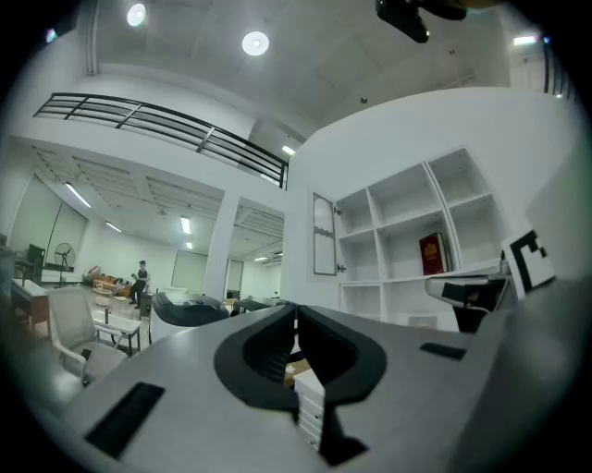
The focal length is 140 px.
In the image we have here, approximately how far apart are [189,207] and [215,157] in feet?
4.11

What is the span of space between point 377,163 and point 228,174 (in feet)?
6.10

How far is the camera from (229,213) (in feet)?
5.55

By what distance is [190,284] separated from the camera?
5.21 metres

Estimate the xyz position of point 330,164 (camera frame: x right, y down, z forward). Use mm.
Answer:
(456, -924, 1668)

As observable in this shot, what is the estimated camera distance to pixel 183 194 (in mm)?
2100

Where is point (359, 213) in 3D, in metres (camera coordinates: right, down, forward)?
(0.568, -0.197, 1.171)

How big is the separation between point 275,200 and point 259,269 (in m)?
5.37

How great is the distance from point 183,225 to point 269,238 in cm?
226.3

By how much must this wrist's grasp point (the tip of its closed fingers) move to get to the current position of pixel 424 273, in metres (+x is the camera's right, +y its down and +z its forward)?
(0.766, 0.176, 0.540)

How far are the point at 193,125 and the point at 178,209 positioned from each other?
69.17 inches

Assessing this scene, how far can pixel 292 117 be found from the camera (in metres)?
3.29

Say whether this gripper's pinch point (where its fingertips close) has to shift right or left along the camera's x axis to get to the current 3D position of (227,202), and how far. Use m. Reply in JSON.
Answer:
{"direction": "left", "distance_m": 0.901}

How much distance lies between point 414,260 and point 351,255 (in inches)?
18.29

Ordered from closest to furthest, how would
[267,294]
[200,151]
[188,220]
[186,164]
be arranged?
[186,164] < [200,151] < [188,220] < [267,294]

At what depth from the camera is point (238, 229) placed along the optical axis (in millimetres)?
3354

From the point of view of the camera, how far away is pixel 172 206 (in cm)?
239.3

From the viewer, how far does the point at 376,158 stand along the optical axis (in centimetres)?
114.6

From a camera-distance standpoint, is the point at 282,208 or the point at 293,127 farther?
the point at 293,127

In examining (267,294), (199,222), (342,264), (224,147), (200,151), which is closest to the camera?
(342,264)

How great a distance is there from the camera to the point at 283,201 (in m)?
2.30

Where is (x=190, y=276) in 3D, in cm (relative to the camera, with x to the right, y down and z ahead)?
(-471.8, 183.2, 526.9)

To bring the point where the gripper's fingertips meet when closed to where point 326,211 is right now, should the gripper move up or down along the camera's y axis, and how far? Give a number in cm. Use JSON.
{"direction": "up", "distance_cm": 23.7}

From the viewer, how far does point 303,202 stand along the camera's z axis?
193.5cm

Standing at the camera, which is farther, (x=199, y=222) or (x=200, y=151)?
(x=199, y=222)

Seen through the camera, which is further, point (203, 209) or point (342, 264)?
point (203, 209)

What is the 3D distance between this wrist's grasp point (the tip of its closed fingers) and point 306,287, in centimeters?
149.3
